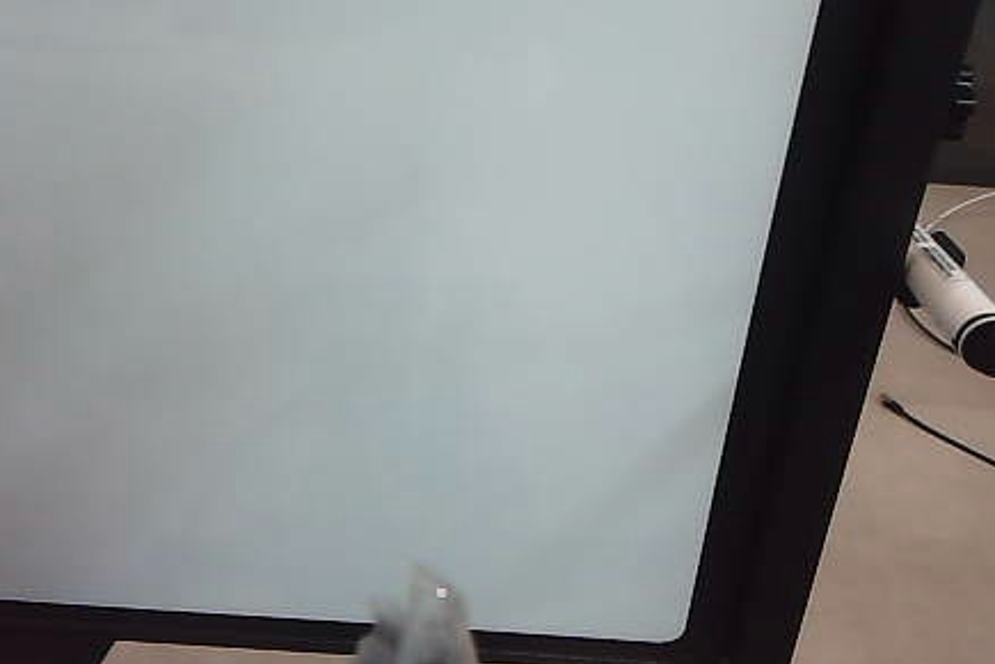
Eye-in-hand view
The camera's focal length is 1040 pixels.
The side offset from the fingertips to the pen at (961, 312) works out to 12.5 centimeters to the right.
The along-axis distance from the fingertips to the pen at (961, 312) works out to 16.1 centimeters.
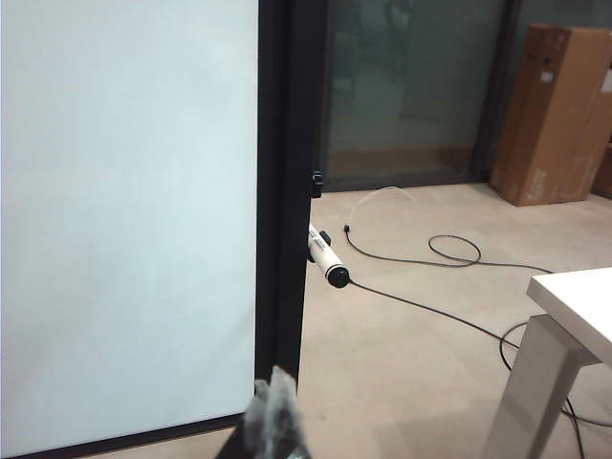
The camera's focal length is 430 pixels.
The side offset from the fingertips to the whiteboard at (125, 209) works out to 11.4 centimeters to the left.
The along-axis distance from the fingertips to the pen at (328, 258) works out to 18.0 centimeters.
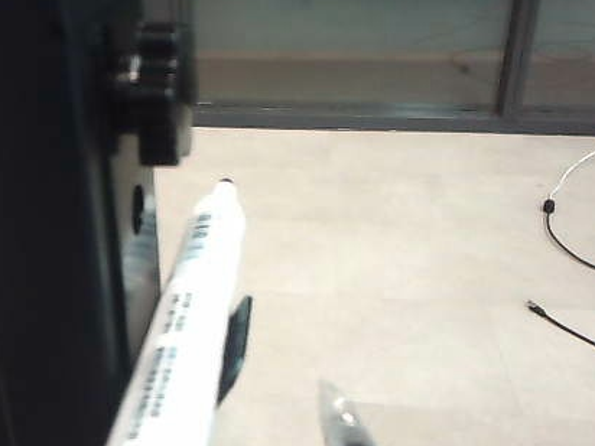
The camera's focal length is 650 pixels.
The side offset from the fingertips to the pen at (178, 367) works out to 0.4 centimeters to the right.
The along-axis distance from the fingertips to the pen at (178, 367) works out to 1.3 centimeters.
